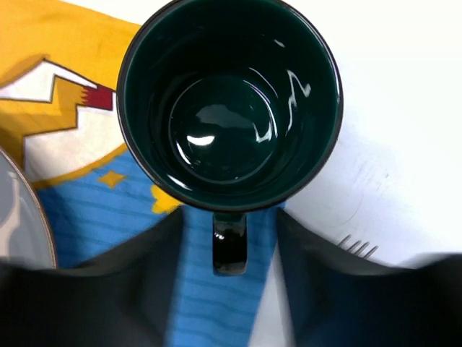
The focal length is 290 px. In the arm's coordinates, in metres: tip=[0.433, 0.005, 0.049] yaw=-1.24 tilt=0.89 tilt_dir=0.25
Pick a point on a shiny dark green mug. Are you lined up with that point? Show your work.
Shiny dark green mug: pixel (231, 108)
Spot straight below the gripper: (228, 212)
Offset right in the image ≈ 0.003 m
Offset up in the image ≈ 0.057 m
Image right, in the arm's axes = (cos(yaw), sin(yaw)) = (cos(-1.24), sin(-1.24)) = (0.325, -0.946)
Image up, in the arm's axes = (-sin(yaw), cos(yaw)) = (0.946, 0.325)
Move = offset right × image right + offset up × image up = 0.003 × (0.325, -0.946) + 0.057 × (0.946, 0.325) = (0.055, 0.016) m
Target = tip + move = (0.433, 0.005) + (0.055, 0.016) = (0.488, 0.021) m
Distance to move = √(0.055² + 0.016²) = 0.057 m
Lined up (within 0.02 m)? 0.057 ≥ 0.02, so no
